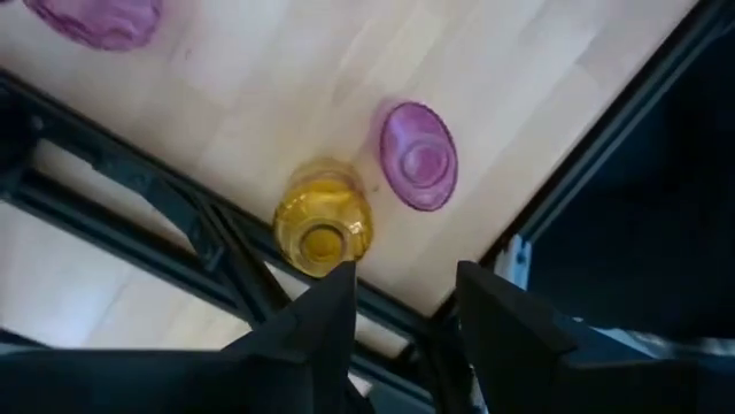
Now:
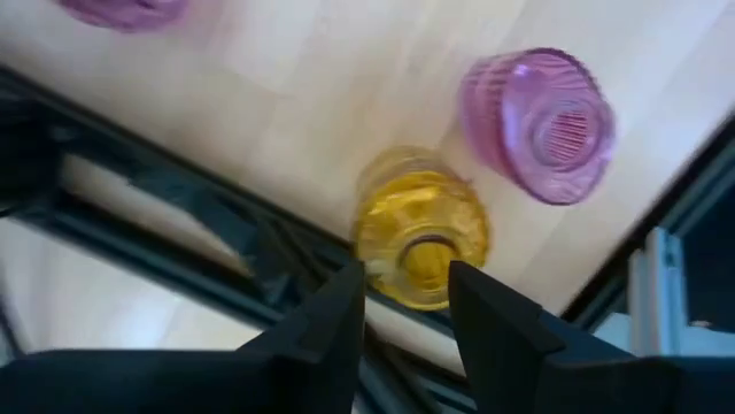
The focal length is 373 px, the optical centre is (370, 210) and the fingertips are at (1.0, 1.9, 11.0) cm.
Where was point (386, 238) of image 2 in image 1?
[294, 224]
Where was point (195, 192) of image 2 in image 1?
[152, 180]
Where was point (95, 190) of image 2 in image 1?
[61, 171]
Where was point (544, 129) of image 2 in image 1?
[412, 158]
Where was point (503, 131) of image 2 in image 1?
[386, 157]
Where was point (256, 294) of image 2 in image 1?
[195, 265]
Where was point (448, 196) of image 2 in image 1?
[341, 198]
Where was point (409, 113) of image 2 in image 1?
[330, 132]
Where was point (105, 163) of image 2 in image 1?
[74, 150]
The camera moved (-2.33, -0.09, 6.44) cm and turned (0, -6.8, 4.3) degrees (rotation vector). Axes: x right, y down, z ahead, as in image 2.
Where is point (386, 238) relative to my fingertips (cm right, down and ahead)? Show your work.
Same point in image 1: (294, 224)
Lens distortion: small
Corrected for the turn = (294, 224) rotated by (0, 6.8, -4.3) degrees = (340, 228)
Disparity in x = 340 - 386 = -46 px
Pixels from centre = 340 - 370 = -30 px
Depth = (focal length * move right - pixels from centre * move ahead) / disparity = (373 * (-2.33) - (-30) * 6.44) / (-46) = (-869.09 - (-193.2)) / (-46) = -675.89 / (-46) = 14.7 cm
Right of the camera = (x - centre x) * depth / focal length = (386 - 370) * 14.7 / 373 = 0.6 cm
Down from the camera = (y - centre y) * depth / focal length = (238 - 210) * 14.7 / 373 = 1.1 cm
Offset = (right, down, depth) - fingertips = (0.6, 1.1, 14.7) - (1.0, 1.9, 11.0) = (-0.4, -0.8, 3.7) cm
Between the fingers? no
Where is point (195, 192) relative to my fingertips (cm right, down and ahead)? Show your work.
Same point in image 1: (152, 180)
Lens distortion: small, but the point shifts too little to triangulate reliably
Estimated depth ~ 21.0 cm
Right of the camera = (x - centre x) * depth / focal length = (195 - 370) * 21.0 / 373 = -9.9 cm
Down from the camera = (y - centre y) * depth / focal length = (192 - 210) * 21.0 / 373 = -1.0 cm
Offset = (right, down, depth) - fingertips = (-9.9, -1.0, 21.0) - (1.0, 1.9, 11.0) = (-10.9, -2.9, 10.0) cm
Between the fingers? no
